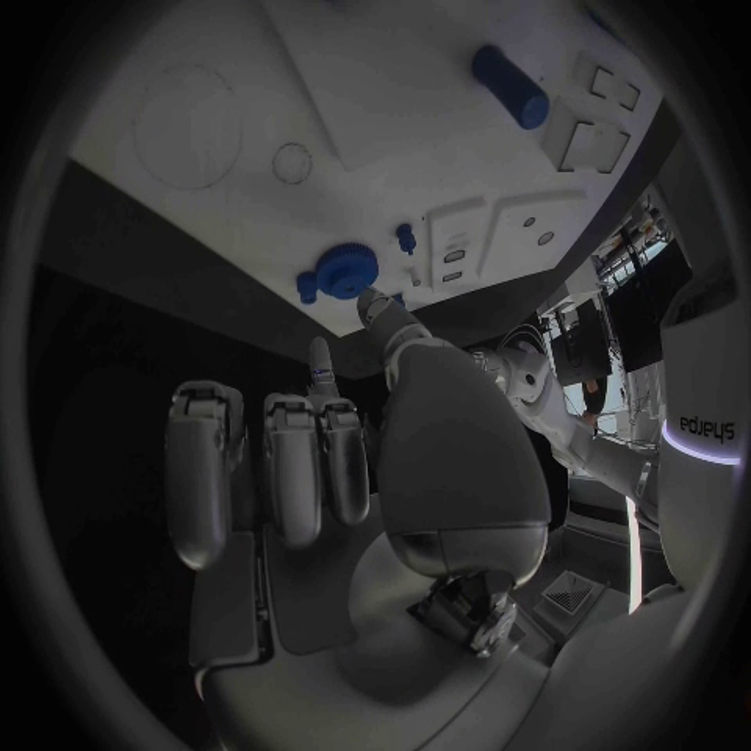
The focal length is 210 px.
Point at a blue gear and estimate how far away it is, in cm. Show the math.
Pixel: (343, 273)
Opposite edges: (325, 291), (368, 248)
Size in pixels = √((368 - 325)² + (291 - 248)²) = 61 px
True size ≈ 5.3 cm
Depth = focal length × true size / size in pixels = 210 × 5.3 / 61 = 18.2 cm
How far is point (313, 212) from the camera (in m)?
0.130
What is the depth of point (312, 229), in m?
0.143
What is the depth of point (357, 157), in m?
0.095
